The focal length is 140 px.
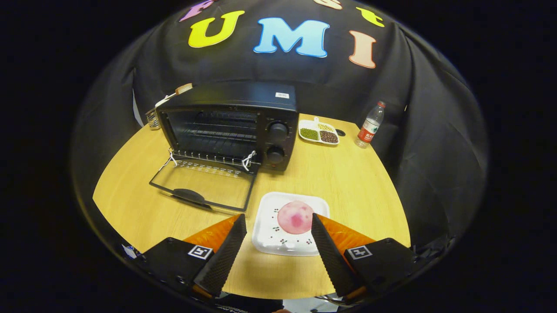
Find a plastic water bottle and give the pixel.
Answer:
[370, 126]

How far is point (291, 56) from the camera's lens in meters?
0.470

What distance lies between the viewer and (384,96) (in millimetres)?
548

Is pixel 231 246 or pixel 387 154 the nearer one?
pixel 231 246

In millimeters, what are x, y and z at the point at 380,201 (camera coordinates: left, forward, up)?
(-271, 299, -135)

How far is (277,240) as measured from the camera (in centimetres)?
20.8

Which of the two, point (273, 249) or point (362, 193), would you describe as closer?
point (273, 249)

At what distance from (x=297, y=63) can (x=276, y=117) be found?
0.505m

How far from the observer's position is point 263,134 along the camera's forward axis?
265 mm

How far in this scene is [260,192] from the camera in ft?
0.993

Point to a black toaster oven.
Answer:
(230, 124)

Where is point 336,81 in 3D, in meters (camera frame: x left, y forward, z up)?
(-0.269, 0.555, 0.442)

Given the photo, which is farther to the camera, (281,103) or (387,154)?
(387,154)

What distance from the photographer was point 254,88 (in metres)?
0.310

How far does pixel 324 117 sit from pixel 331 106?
0.266 feet

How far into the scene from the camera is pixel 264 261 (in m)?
0.169

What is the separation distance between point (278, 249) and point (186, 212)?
20.4 centimetres

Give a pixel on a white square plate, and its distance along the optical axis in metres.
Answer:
(270,237), 0.214 metres

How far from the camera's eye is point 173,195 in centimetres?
24.9

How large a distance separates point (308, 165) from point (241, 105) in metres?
0.263
